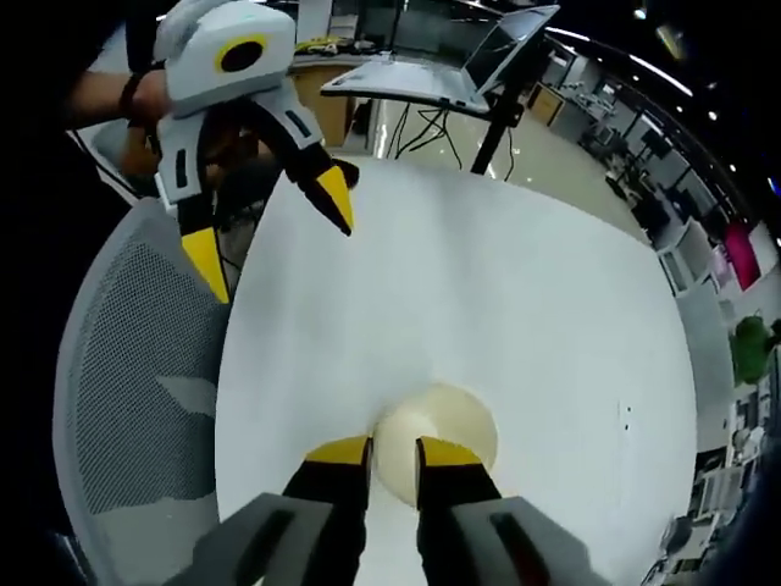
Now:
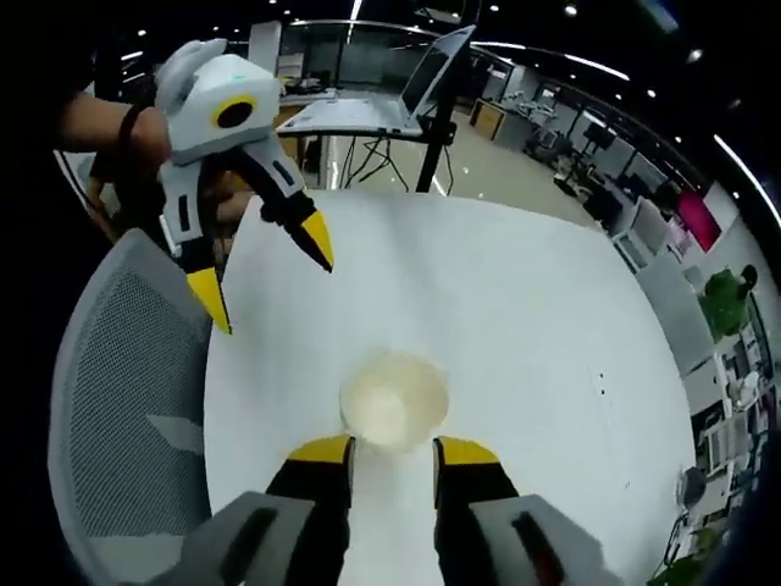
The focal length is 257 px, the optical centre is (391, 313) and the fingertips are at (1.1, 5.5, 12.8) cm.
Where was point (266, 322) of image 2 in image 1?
[289, 299]
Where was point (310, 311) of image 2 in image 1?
[339, 293]
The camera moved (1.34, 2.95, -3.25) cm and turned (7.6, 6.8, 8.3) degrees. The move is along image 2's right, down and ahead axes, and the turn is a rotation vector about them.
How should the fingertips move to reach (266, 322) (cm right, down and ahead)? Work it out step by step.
Match in image 1: (289, 299)
Lens distortion: small
Corrected for the turn = (289, 299) rotated by (-7.6, -6.8, -8.3) degrees = (253, 351)
Disparity in y = 351 − 322 = 29 px
Pixels from centre = 351 − 313 = 38 px
Depth = (focal length × move down − pixels from centre × move ahead) / disparity = (257 × 2.95 − 38 × (-3.25)) / 29 = (758.15 − (-123.5)) / 29 = 881.65 / 29 = 30.4 cm
Right of the camera ≈ -16.1 cm
Down from the camera ≈ 1.2 cm
From the fingertips = (right, down, depth) − fingertips = (-16.1, 1.2, 30.4) − (1.1, 5.5, 12.8) = (-17.2, -4.3, 17.6) cm
Would the fingertips close on that exact spot? no
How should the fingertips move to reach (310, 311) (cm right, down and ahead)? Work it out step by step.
Match in image 1: (339, 293)
Lens distortion: small
Corrected for the turn = (339, 293) rotated by (-7.6, -6.8, -8.3) degrees = (306, 337)
Disparity in y = 337 − 311 = 26 px
Pixels from centre = 337 − 313 = 24 px
Depth = (focal length × move down − pixels from centre × move ahead) / disparity = (257 × 2.95 − 24 × (-3.25)) / 26 = (758.15 − (-78)) / 26 = 836.15 / 26 = 32.2 cm
Right of the camera ≈ -10.5 cm
Down from the camera ≈ -0.2 cm
From the fingertips = (right, down, depth) − fingertips = (-10.5, -0.2, 32.2) − (1.1, 5.5, 12.8) = (-11.6, -5.7, 19.4) cm
Would the fingertips close on that exact spot? no
